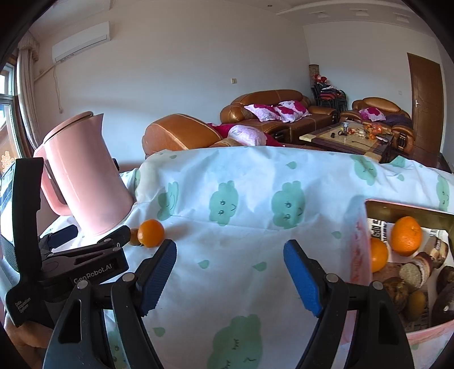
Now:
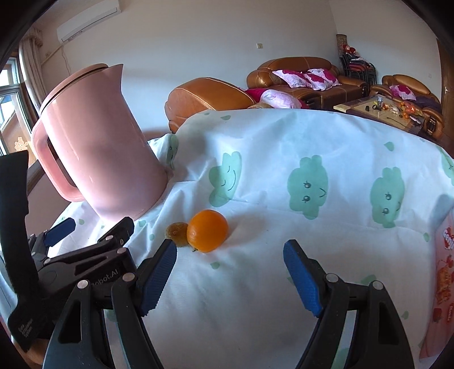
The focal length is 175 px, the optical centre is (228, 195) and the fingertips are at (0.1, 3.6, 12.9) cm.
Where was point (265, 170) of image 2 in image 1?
[195, 194]
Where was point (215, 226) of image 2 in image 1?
[155, 230]
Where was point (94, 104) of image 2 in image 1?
[83, 144]
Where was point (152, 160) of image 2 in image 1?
[122, 187]
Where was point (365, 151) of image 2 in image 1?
[268, 173]
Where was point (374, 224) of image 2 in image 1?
[275, 227]
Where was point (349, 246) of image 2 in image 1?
[250, 245]
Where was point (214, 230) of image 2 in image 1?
[154, 232]
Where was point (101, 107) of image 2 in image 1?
[88, 147]
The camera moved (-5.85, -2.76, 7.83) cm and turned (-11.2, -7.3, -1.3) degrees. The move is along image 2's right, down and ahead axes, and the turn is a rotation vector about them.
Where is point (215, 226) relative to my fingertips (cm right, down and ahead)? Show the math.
Match in image 1: (155, 230)
Lens distortion: too large to triangulate
Depth by eye: about 14.8 cm
Right of the camera = (x - centre x) * depth / focal length = (215 - 228) * 14.8 / 175 = -1.1 cm
Down from the camera = (y - centre y) * depth / focal length = (226 - 195) * 14.8 / 175 = 2.6 cm
From the fingertips = (right, down, depth) - fingertips = (-1.1, 2.6, 14.8) - (0.1, 3.6, 12.9) = (-1.2, -1.0, 1.9) cm
Would the fingertips close on that exact spot? no
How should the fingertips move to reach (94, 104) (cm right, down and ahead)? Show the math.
Match in image 1: (83, 144)
Lens distortion: too large to triangulate
Depth by eye: about 13.4 cm
Right of the camera: about -15.4 cm
Down from the camera: about -10.4 cm
From the fingertips = (right, down, depth) - fingertips = (-15.4, -10.4, 13.4) - (0.1, 3.6, 12.9) = (-15.5, -14.0, 0.5) cm
Would the fingertips close on that exact spot? no
